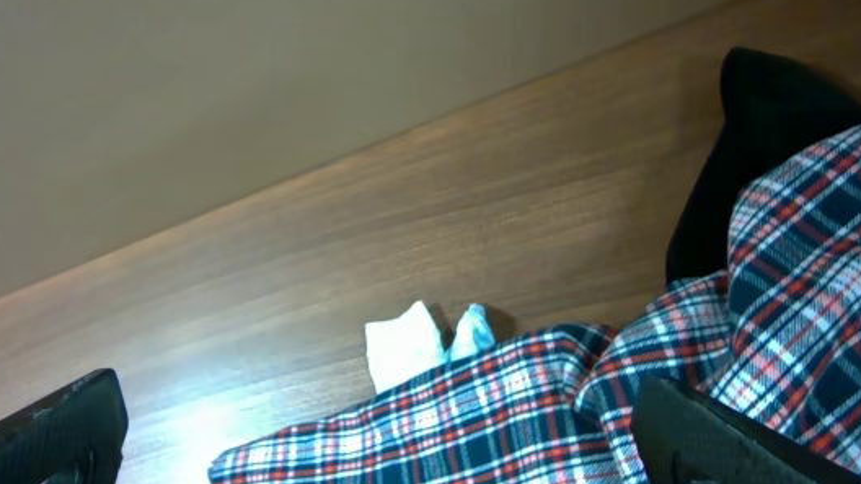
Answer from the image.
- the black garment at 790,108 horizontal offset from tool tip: Right: 30.1 cm.
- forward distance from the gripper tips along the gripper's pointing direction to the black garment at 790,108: 32.3 cm.
